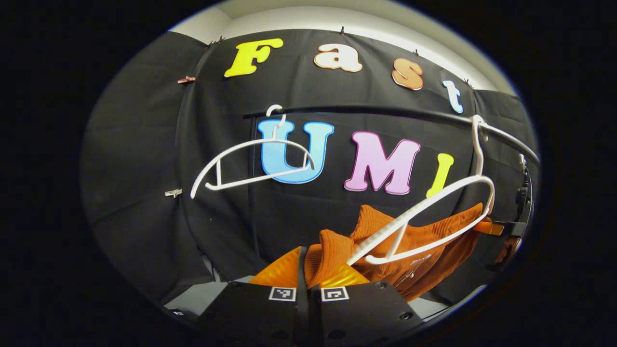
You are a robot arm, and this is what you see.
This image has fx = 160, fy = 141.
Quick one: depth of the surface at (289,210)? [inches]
roughly 28.4 inches
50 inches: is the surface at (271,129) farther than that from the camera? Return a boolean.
false
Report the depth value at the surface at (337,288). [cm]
roughly 6.3 centimetres
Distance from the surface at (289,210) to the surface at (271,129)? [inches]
roughly 17.1 inches
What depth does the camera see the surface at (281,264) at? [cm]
roughly 9.7 centimetres
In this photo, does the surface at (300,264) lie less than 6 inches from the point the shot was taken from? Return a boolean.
true
